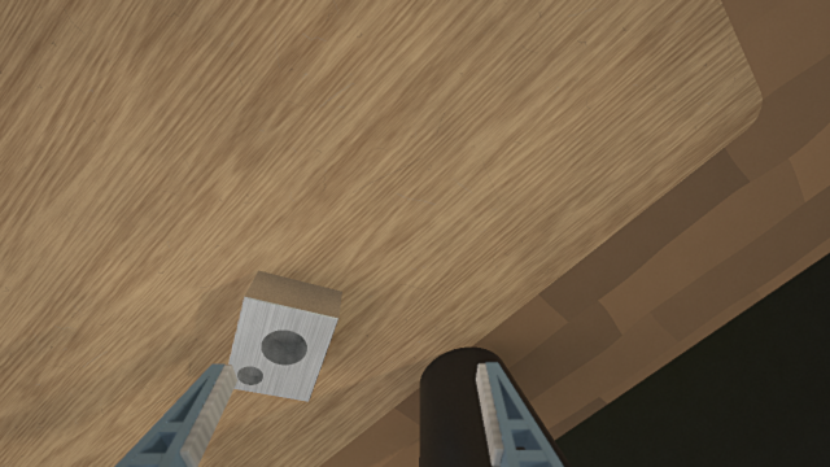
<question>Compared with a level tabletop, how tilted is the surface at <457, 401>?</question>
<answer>83 degrees</answer>
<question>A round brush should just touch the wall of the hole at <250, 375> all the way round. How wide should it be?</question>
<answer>1.4 cm</answer>
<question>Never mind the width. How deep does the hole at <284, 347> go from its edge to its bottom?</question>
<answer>1.7 cm</answer>
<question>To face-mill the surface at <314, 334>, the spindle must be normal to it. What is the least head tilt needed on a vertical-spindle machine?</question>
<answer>0 degrees</answer>
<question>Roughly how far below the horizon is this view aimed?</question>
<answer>65 degrees</answer>
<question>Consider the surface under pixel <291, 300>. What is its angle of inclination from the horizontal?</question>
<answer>89 degrees</answer>
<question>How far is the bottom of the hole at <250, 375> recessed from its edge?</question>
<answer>0.7 cm</answer>
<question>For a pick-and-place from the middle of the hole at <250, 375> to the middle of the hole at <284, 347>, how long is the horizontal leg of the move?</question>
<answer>2.7 cm</answer>
